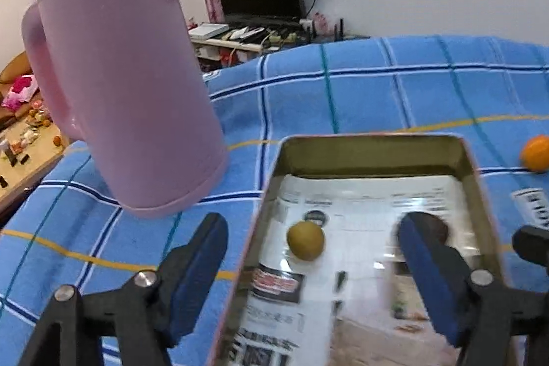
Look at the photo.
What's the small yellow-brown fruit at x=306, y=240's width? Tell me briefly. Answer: Somewhere near 2.7 cm.
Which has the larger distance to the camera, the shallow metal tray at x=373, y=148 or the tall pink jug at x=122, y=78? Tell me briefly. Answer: The shallow metal tray is further away.
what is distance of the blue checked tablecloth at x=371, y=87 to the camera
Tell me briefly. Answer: It's 33.4 cm away.
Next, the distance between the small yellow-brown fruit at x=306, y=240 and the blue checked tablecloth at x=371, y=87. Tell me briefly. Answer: About 20.1 cm apart.
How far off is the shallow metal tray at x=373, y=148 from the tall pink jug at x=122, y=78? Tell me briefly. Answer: Around 20.2 cm.
